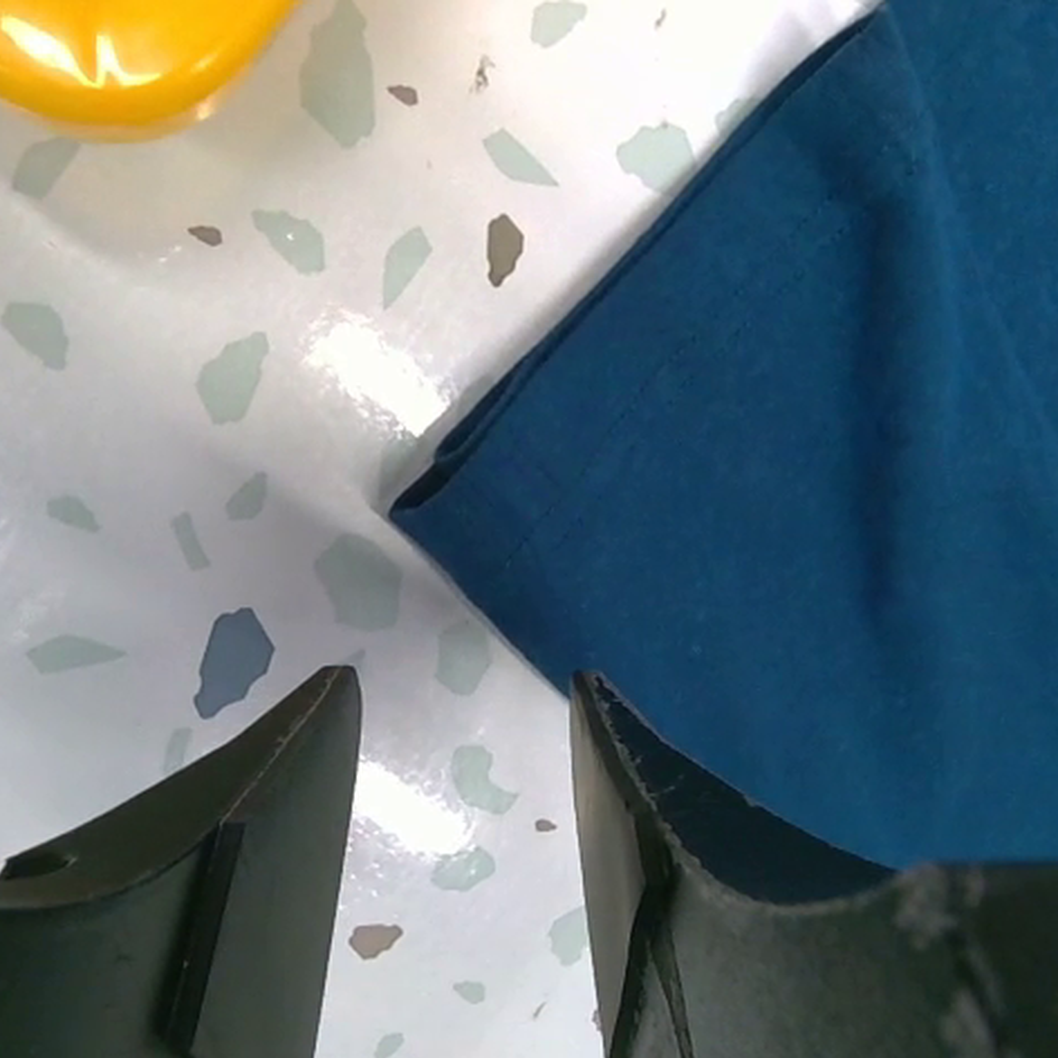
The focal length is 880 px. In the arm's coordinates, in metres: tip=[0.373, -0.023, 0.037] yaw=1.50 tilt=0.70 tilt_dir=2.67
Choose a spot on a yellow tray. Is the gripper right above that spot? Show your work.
Yellow tray: at (108, 68)
Going straight down, the gripper lands at: (423, 642)
Gap right in the image ~ -0.046 m
Gap up in the image ~ 0.082 m
Image right, in the arm's axes = (cos(yaw), sin(yaw)) = (cos(1.50), sin(1.50)) = (0.071, 0.997)
Image up, in the arm's axes = (-sin(yaw), cos(yaw)) = (-0.997, 0.071)
Move = gap right * image right + gap up * image up = -0.046 * (0.071, 0.997) + 0.082 * (-0.997, 0.071) = (-0.085, -0.040) m
Target = tip + move = (0.373, -0.023) + (-0.085, -0.040) = (0.288, -0.063) m
Distance to move = sqrt((-0.085)**2 + (-0.040)**2) = 0.094 m
Lined up (within 0.02 m)? 0.094 >= 0.02, so no
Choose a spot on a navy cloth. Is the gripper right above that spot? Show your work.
Navy cloth: at (850, 476)
Going straight down, the gripper lands at: (423, 642)
Gap right in the image ~ 0.098 m
Gap up in the image ~ 0.031 m
Image right, in the arm's axes = (cos(yaw), sin(yaw)) = (cos(1.50), sin(1.50)) = (0.071, 0.997)
Image up, in the arm's axes = (-sin(yaw), cos(yaw)) = (-0.997, 0.071)
Move = gap right * image right + gap up * image up = 0.098 * (0.071, 0.997) + 0.031 * (-0.997, 0.071) = (-0.024, 0.100) m
Target = tip + move = (0.373, -0.023) + (-0.024, 0.100) = (0.349, 0.077) m
Distance to move = sqrt((-0.024)**2 + 0.100**2) = 0.103 m
Lined up (within 0.02 m)? 0.103 >= 0.02, so no
